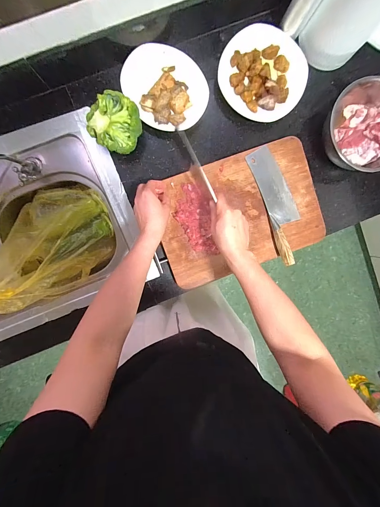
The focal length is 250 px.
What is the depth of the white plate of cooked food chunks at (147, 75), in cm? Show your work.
Endpoints: (164, 44), (164, 131)
Actual size ≈ 19.8 cm
Apparent size = 131 − 44 = 87 px
Distance = focal length × actual size / apparent size = 250 × 19.8 / 87 = 56.9 cm
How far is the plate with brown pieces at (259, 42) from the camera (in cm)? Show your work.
Endpoints: (262, 23), (262, 122)
Actual size ≈ 22.9 cm
Apparent size = 122 − 23 = 99 px
Distance = focal length × actual size / apparent size = 250 × 22.9 / 99 = 57.8 cm
